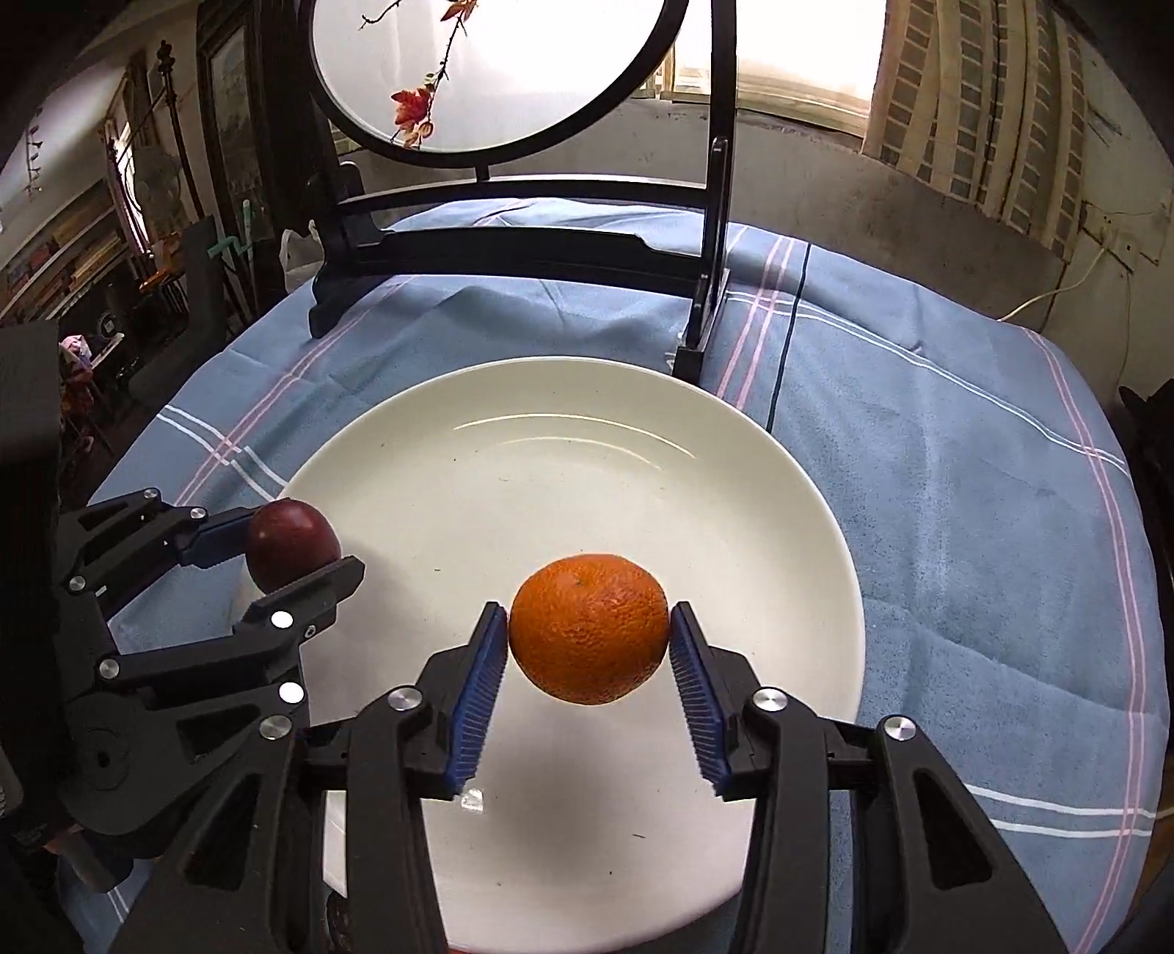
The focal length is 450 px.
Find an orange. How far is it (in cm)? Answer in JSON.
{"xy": [588, 621], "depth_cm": 10.5}
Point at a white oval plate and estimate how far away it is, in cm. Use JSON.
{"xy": [588, 836], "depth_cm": 12.2}
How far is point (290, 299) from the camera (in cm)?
39.3
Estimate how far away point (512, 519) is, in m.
0.203
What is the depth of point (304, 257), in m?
0.899
